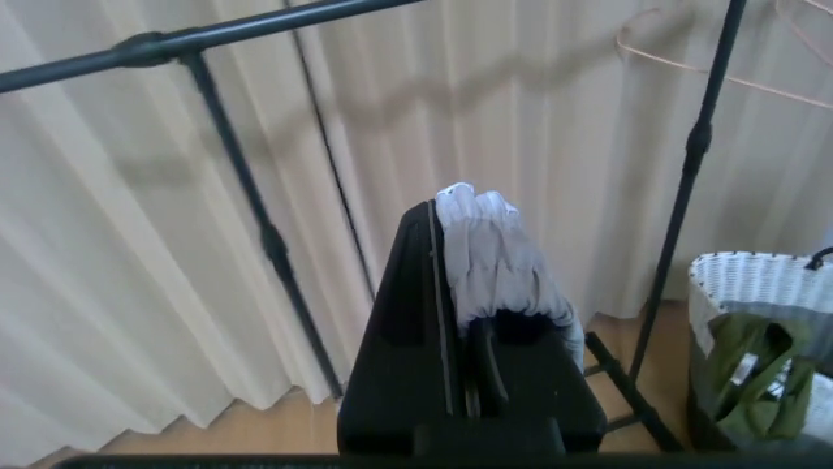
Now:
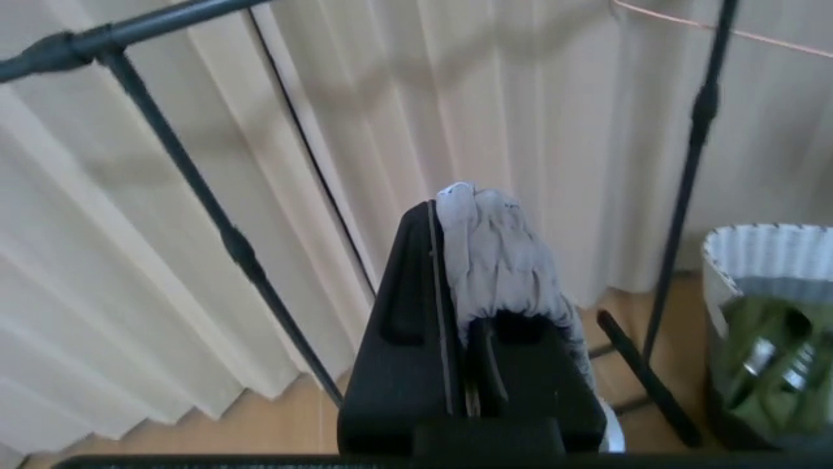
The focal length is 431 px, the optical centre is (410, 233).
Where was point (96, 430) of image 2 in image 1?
[73, 443]
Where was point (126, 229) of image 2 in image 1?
[145, 228]
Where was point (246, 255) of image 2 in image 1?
[279, 254]
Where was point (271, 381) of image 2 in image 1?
[264, 392]
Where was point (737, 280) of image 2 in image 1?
[720, 302]
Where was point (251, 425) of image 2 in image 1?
[240, 437]
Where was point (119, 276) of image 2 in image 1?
[126, 276]
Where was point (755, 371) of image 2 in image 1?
[740, 383]
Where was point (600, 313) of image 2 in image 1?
[589, 336]
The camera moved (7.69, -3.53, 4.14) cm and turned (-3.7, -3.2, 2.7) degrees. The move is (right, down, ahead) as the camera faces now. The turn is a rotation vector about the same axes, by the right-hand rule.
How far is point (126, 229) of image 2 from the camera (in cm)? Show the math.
Match in image 1: (145, 228)
Lens distortion: small
Without the rotation = (145, 228) rotated by (3.7, 3.2, -2.7) degrees = (176, 212)
Parallax in x = 176 - 126 = 50 px
Pixels from centre = 176 - 410 = -234 px
Depth = (focal length * move right - pixels from centre * move ahead) / parallax = (431 * 7.69 - (-234) * 4.14) / 50 = (3314.39 - (-968.76)) / 50 = 4283.15 / 50 = 85.7 cm
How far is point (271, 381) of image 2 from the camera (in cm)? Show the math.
Match in image 1: (264, 392)
Lens distortion: small
Without the rotation = (264, 392) rotated by (3.7, 3.2, -2.7) degrees = (300, 365)
Parallax in x = 300 - 271 = 29 px
Pixels from centre = 300 - 410 = -110 px
Depth = (focal length * move right - pixels from centre * move ahead) / parallax = (431 * 7.69 - (-110) * 4.14) / 29 = (3314.39 - (-455.4)) / 29 = 3769.79 / 29 = 130.0 cm
